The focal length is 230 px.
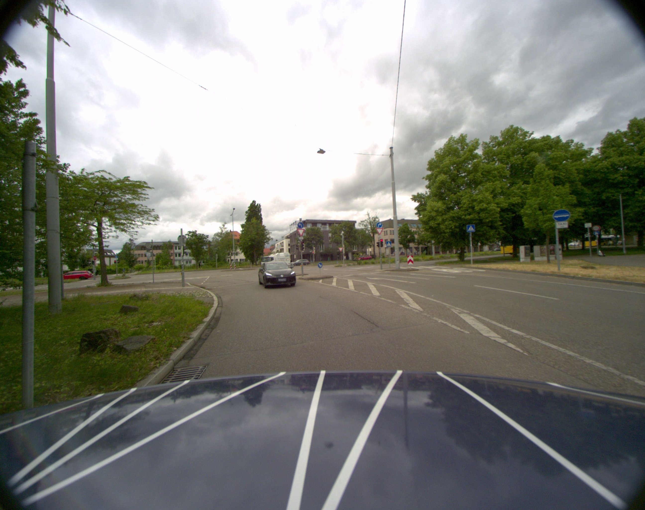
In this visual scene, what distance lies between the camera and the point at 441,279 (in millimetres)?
12985

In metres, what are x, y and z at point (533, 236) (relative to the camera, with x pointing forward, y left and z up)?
(28.58, -26.49, 2.62)

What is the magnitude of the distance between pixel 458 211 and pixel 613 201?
1748cm

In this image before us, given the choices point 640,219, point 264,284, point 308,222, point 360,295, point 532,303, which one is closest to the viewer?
point 532,303

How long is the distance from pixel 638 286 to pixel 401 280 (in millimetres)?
8424

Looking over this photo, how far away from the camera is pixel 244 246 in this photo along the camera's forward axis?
55.0 meters

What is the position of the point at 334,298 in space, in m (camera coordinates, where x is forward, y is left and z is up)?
(8.66, -0.41, -1.55)

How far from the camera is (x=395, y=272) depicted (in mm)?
19636

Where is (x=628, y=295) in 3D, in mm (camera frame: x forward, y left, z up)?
(6908, -9286, -1165)

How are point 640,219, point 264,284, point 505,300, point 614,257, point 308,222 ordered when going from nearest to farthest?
point 505,300 < point 264,284 < point 614,257 < point 640,219 < point 308,222

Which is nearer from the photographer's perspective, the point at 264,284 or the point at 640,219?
the point at 264,284

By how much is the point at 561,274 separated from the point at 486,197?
42.3ft

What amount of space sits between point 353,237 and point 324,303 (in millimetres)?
57917

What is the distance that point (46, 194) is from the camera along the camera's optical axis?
819cm

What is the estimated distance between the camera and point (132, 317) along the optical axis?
6.60 metres

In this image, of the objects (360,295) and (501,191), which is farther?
(501,191)

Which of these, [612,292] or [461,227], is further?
[461,227]

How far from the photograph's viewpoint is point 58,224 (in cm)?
719

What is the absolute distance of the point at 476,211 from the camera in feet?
72.9

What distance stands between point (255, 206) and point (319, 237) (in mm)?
19398

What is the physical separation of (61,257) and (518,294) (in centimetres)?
1534

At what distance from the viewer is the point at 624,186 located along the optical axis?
23833mm

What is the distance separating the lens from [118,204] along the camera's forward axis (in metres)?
17.9
